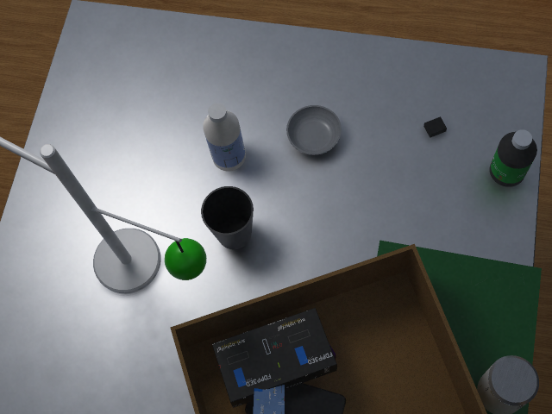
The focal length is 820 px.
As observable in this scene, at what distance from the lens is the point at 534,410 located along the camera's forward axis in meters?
2.146

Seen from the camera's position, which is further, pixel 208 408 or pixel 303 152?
pixel 303 152

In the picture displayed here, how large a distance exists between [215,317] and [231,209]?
22.4 cm

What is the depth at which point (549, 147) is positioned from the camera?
2427 mm

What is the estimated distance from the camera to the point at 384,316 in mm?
1362

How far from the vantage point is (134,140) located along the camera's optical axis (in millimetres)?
1520

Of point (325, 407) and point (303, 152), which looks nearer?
point (325, 407)

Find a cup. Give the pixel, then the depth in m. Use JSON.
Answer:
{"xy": [228, 216], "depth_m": 1.435}

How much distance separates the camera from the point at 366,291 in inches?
54.31

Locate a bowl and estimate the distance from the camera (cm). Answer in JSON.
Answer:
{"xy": [314, 129], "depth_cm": 150.0}

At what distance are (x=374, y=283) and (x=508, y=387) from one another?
287 millimetres

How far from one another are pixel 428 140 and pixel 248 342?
507 millimetres

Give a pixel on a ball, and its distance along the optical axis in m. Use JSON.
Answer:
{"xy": [185, 260], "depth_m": 1.136}

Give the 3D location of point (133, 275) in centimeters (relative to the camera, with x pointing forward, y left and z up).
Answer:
(140.5, 24.4, -11.7)

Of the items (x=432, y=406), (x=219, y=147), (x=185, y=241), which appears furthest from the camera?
(x=219, y=147)

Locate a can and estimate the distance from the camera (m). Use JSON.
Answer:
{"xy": [508, 385], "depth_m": 1.202}

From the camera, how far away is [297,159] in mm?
1483

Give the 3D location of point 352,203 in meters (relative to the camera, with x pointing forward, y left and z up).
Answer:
(1.445, -0.134, 0.007)

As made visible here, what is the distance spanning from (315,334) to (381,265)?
0.510 ft

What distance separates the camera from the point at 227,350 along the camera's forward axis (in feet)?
4.136

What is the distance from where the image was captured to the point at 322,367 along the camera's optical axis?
124.1 centimetres
